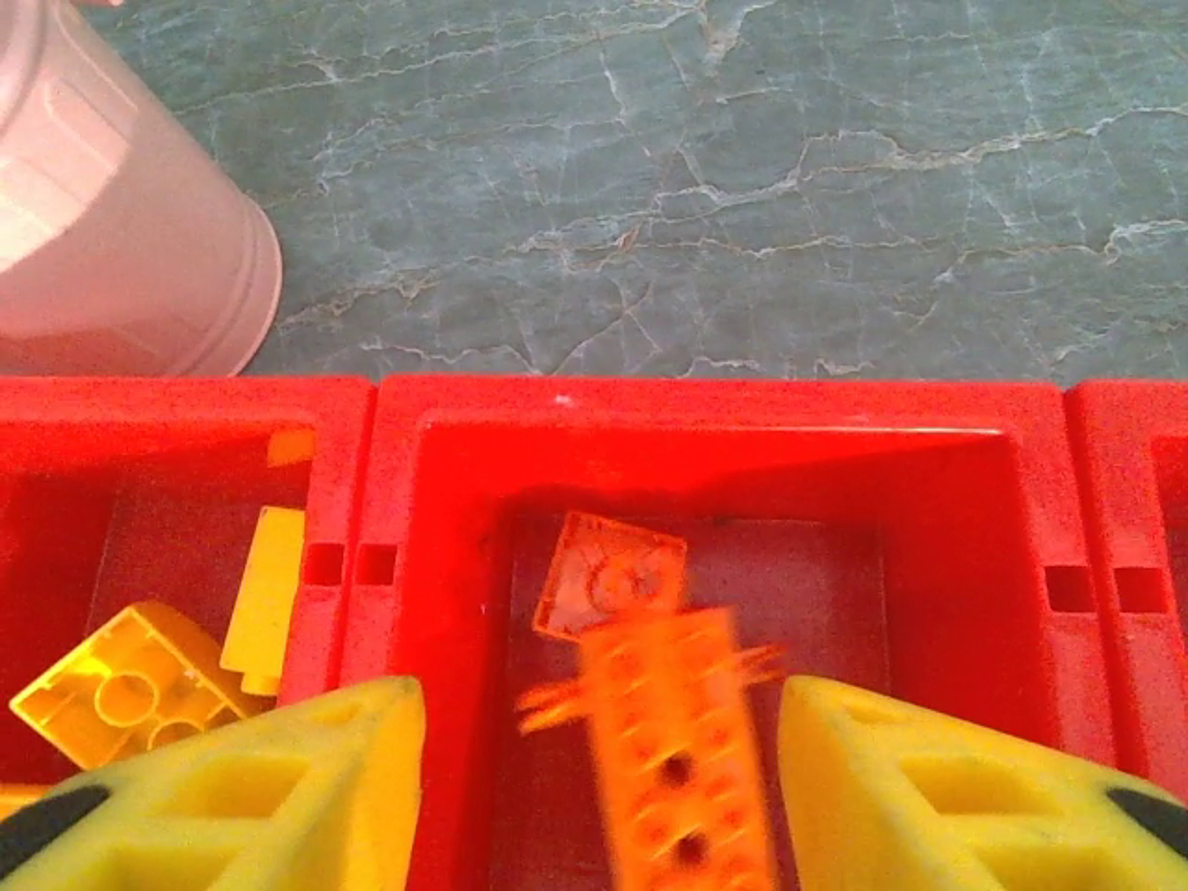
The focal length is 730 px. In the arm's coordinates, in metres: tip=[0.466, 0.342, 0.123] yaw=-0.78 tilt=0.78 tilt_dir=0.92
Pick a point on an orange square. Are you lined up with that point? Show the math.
Orange square: at (609, 576)
Where the gripper would land if lowered straight down: (637, 699)
Gap right in the picture ≈ -0.008 m
Gap up in the picture ≈ 0.027 m
Picture right, in the arm's axes = (cos(yaw), sin(yaw)) = (cos(-0.78), sin(-0.78)) = (0.711, -0.703)
Picture up, in the arm's axes = (-sin(yaw), cos(yaw)) = (0.703, 0.711)
Move = gap right × picture right + gap up × picture up = -0.008 × (0.711, -0.703) + 0.027 × (0.703, 0.711) = (0.013, 0.025) m
New position = tip + move = (0.466, 0.342) + (0.013, 0.025) = (0.479, 0.367) m
Length of the move = √(0.013² + 0.025²) = 0.028 m
Lined up (within 0.02 m)? 0.028 ≥ 0.02, so no
